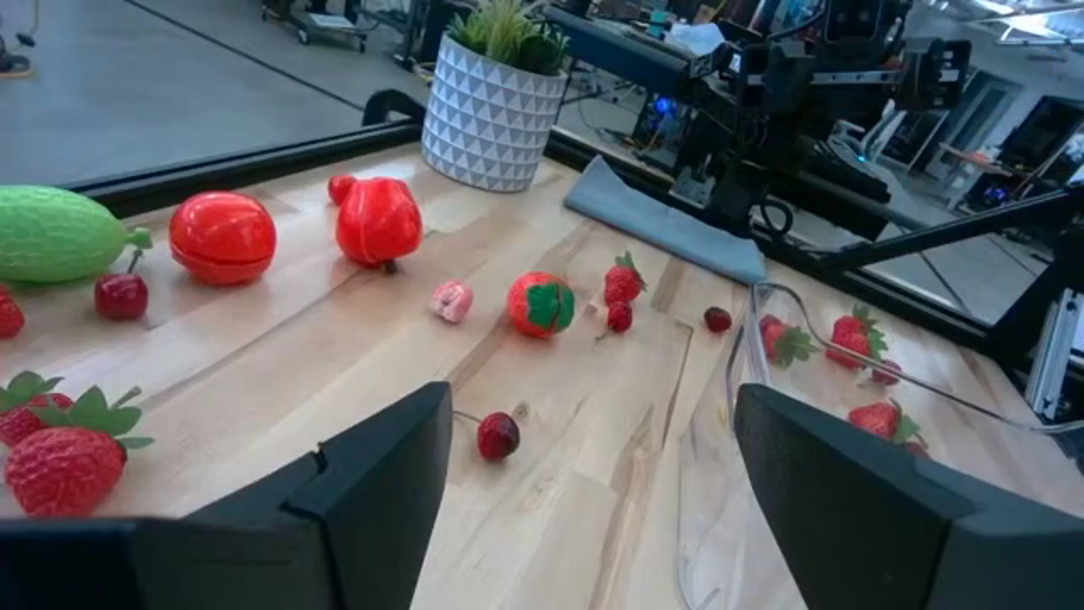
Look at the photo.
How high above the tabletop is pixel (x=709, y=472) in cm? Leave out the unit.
0.0
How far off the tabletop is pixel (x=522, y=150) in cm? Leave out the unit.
2.9
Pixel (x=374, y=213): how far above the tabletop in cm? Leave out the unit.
3.3
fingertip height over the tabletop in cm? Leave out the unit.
14.1
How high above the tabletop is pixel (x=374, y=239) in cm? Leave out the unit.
2.1
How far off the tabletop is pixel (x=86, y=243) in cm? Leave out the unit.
1.8
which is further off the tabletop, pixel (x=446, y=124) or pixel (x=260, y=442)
pixel (x=446, y=124)
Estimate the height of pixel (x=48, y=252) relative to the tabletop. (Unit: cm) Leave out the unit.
1.7
